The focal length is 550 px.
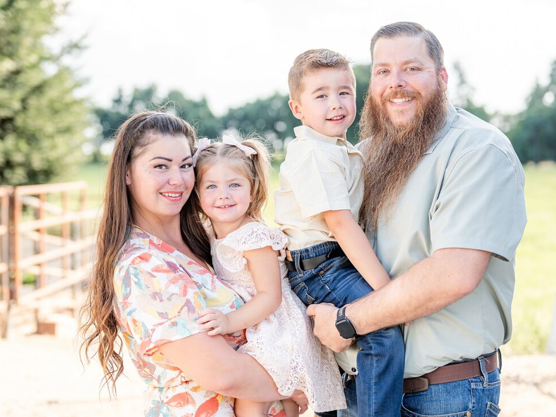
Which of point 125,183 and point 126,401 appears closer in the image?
point 125,183

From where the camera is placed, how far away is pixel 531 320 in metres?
9.67

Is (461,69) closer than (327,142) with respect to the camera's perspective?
No

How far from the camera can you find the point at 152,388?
2.08 meters

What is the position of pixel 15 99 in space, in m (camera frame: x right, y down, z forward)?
(-5.33, -2.21, 11.16)

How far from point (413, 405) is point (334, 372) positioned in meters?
0.36

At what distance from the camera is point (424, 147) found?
2.06 meters

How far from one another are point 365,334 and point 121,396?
12.4 feet

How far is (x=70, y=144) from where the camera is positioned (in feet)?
44.1

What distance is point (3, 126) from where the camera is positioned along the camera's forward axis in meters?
11.5

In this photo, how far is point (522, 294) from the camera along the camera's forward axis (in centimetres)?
1326

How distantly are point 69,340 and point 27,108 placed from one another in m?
6.39

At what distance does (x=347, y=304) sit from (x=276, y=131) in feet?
137

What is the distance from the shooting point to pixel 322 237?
2218 millimetres

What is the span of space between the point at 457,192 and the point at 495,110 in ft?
178

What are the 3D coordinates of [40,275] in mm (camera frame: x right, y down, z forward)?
(-3437, 967, 7932)

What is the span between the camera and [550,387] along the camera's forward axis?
484 cm

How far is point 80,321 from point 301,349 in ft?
3.24

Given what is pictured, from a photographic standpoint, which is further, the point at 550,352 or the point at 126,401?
the point at 550,352

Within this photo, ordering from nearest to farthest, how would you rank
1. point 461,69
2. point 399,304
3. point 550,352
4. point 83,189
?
point 399,304
point 550,352
point 83,189
point 461,69

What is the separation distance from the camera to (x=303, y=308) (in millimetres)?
2234

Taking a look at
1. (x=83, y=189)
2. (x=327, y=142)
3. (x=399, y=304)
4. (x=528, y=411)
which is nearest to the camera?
(x=399, y=304)

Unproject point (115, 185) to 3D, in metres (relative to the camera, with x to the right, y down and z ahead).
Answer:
(-0.63, -0.09, 2.12)
